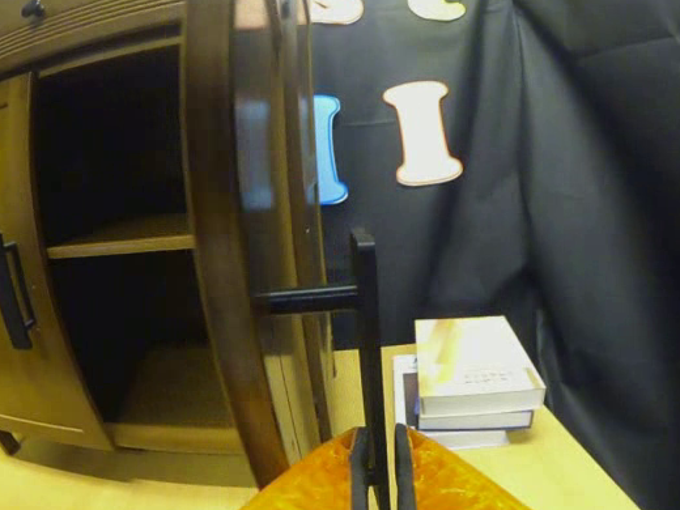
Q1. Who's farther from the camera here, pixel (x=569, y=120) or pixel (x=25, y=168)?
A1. pixel (x=569, y=120)

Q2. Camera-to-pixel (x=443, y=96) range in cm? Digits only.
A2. 107.2

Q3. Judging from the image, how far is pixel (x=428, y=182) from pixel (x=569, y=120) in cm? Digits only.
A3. 42.2

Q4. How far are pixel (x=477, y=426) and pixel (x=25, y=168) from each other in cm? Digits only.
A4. 68.3

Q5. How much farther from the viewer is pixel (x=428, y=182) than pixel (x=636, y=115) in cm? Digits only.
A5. 51.5

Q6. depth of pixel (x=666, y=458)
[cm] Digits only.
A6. 55.4

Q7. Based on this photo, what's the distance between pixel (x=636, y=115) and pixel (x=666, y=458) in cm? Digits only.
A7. 76.7

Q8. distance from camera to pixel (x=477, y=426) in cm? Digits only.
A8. 53.5

